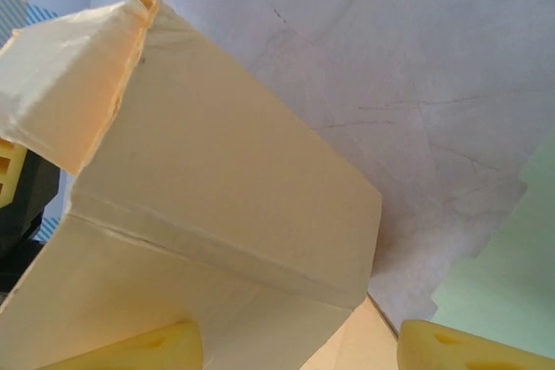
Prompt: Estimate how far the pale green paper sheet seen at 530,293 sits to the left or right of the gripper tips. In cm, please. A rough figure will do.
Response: 7 cm to the right

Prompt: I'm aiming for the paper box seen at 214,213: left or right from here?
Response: left

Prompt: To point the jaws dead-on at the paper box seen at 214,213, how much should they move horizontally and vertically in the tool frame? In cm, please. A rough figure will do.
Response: 2 cm to the left; 3 cm up

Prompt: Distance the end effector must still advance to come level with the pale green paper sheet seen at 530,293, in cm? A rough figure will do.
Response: 2 cm

